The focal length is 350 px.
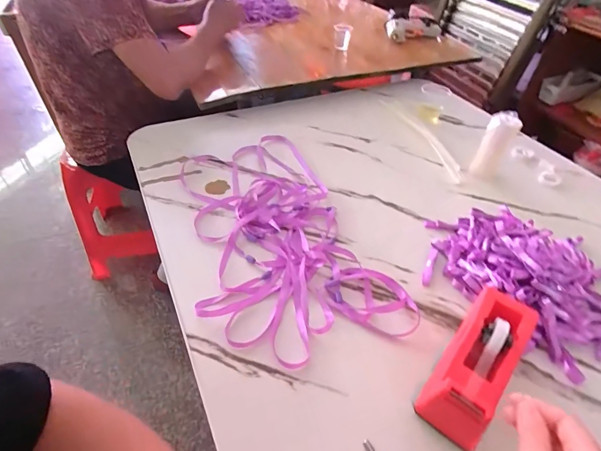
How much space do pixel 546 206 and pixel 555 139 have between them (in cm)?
138.2

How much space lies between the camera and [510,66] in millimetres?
1500

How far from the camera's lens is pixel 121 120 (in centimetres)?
89.4

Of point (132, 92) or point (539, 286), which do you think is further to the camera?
point (132, 92)

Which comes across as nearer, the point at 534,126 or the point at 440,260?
the point at 440,260

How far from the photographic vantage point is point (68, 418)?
27.9 cm

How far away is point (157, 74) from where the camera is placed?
2.784 feet

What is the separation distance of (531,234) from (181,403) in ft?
3.276

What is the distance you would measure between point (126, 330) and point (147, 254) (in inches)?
10.96

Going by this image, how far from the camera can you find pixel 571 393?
0.380 m

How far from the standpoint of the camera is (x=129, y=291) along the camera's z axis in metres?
1.343

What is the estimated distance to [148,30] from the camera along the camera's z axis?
0.718 m

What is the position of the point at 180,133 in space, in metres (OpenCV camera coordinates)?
(-0.244, -0.187, 0.709)

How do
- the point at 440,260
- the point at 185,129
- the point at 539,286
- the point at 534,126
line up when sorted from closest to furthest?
the point at 539,286 → the point at 440,260 → the point at 185,129 → the point at 534,126

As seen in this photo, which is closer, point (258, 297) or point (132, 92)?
point (258, 297)

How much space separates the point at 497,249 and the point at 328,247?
0.767 ft

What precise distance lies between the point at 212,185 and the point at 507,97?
5.087 ft

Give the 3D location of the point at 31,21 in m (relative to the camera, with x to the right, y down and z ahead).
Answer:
(-0.586, -0.445, 0.760)

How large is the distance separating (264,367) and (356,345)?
10.7cm

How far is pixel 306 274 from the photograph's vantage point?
0.476 metres

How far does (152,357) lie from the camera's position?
114.9 centimetres

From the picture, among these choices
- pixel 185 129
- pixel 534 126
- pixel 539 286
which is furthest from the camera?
pixel 534 126

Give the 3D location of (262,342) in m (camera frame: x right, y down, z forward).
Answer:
(-0.044, 0.134, 0.399)
